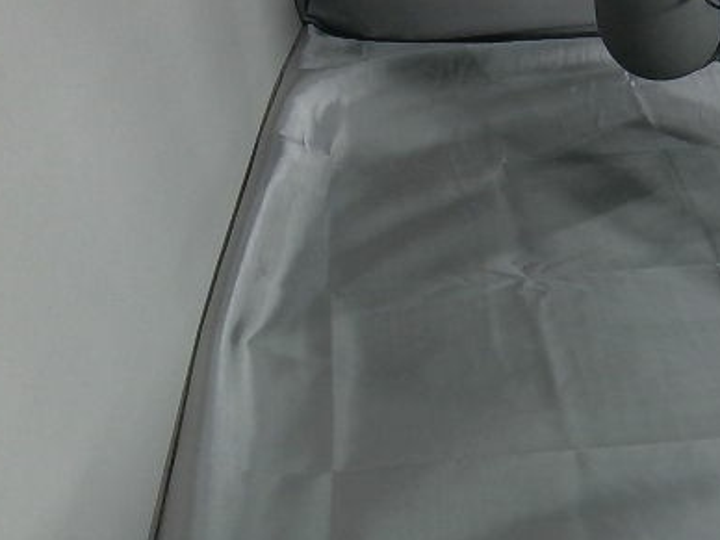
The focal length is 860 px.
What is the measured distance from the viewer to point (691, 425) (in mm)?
634

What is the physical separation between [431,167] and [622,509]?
17.49 inches

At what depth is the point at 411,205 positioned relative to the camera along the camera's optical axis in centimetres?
86.4

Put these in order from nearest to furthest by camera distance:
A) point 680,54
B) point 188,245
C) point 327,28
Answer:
point 188,245 < point 680,54 < point 327,28

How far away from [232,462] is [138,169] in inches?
8.56

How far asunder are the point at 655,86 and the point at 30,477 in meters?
0.857

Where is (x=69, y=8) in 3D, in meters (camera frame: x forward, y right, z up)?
(0.491, -0.159, 0.143)

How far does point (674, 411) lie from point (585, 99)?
1.576 ft

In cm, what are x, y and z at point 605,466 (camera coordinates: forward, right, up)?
(60.9, 18.0, -14.4)

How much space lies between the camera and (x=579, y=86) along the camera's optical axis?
1.033 metres

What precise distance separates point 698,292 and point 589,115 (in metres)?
0.307

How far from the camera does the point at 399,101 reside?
101.2cm

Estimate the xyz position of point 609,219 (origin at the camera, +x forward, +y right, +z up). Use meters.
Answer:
(0.836, 0.247, 0.050)

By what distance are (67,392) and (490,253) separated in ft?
1.460

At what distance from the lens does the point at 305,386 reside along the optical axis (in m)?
0.682

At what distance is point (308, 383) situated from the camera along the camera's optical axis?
0.685 meters

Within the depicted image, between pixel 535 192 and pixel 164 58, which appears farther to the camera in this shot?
pixel 535 192

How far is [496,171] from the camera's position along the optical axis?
904 mm

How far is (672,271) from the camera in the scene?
0.772 metres

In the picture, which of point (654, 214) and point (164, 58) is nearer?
point (164, 58)

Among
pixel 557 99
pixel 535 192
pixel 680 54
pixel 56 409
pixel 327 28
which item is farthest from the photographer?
pixel 327 28

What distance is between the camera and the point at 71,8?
19.45 inches

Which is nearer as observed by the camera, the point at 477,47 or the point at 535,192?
the point at 535,192
